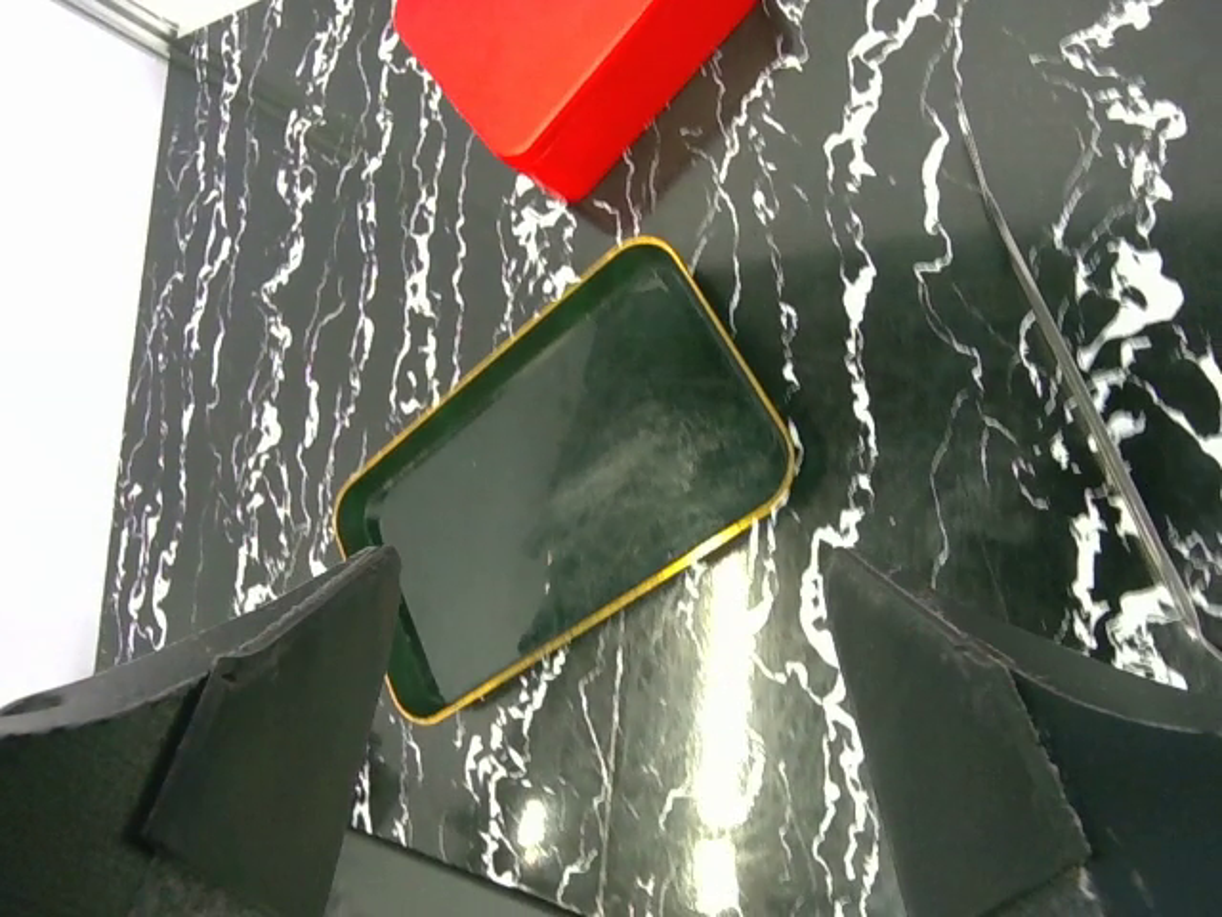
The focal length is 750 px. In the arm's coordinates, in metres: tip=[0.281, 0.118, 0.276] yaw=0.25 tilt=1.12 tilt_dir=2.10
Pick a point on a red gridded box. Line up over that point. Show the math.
Red gridded box: pixel (558, 81)
Spot straight below the gripper: (880, 579)
Error right in the image ≈ -0.143 m
Error up in the image ≈ 0.284 m
Image right, in the arm's axes = (cos(yaw), sin(yaw)) = (cos(0.25), sin(0.25)) = (0.969, 0.247)
Image up, in the arm's axes = (-sin(yaw), cos(yaw)) = (-0.247, 0.969)
Move = error right × image right + error up × image up = -0.143 × (0.969, 0.247) + 0.284 × (-0.247, 0.969) = (-0.209, 0.240) m
Goal = tip + move = (0.281, 0.118) + (-0.209, 0.240) = (0.072, 0.358) m
Distance to move = √((-0.209)² + 0.240²) = 0.318 m
Lined up before moving (within 0.02 m)? 0.318 ≥ 0.02, so no
